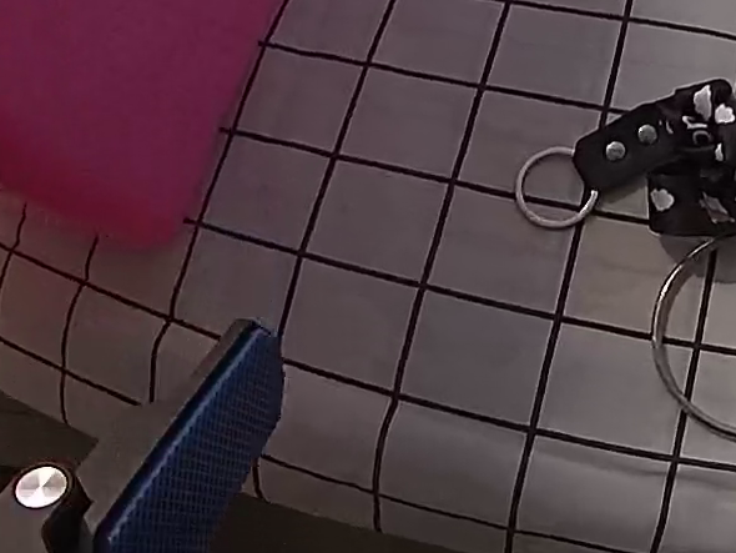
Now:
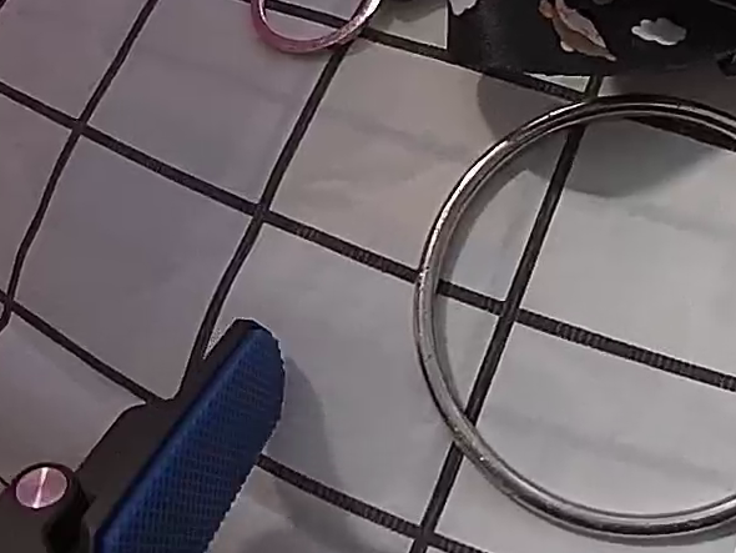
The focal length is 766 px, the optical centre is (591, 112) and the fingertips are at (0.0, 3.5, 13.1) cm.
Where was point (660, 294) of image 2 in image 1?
out of view
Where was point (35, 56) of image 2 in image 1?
[366, 243]
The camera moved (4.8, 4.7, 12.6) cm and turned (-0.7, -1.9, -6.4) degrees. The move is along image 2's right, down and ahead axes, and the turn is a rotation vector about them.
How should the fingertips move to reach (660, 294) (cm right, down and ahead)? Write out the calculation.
Same point in image 1: out of view, so can't triangulate
Estimated depth ~ 11.9 cm
Right of the camera = (x - centre x) * depth / focal length = (660 - 591) * 11.9 / 766 = 1.1 cm
Down from the camera = (y - centre y) * depth / focal length = (294 - 112) * 11.9 / 766 = 2.8 cm
Offset = (right, down, depth) - fingertips = (1.1, 2.8, 11.9) - (0.0, 3.5, 13.1) = (1.1, -0.7, -1.2) cm
If I closed now, would that point be between the fingertips? yes
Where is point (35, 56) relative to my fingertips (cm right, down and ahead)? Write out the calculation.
Same point in image 1: (366, 243)
Lens distortion: too large to triangulate
Estimated depth ~ 13.7 cm
Right of the camera ~ -12.3 cm
Down from the camera ~ -1.2 cm
Offset = (right, down, depth) - fingertips = (-12.3, -1.2, 13.7) - (0.0, 3.5, 13.1) = (-12.3, -4.7, 0.6) cm
If I closed now, would that point be between the fingertips? no
